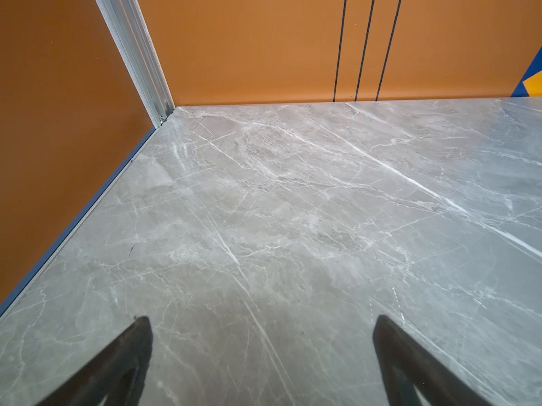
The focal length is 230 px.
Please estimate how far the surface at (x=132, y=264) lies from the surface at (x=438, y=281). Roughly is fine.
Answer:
10 inches
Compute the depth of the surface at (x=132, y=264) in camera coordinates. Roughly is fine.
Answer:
8 inches
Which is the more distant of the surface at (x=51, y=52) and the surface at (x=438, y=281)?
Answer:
the surface at (x=51, y=52)
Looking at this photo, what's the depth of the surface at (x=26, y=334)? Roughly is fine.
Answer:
7 inches
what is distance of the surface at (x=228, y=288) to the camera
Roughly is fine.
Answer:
7 inches
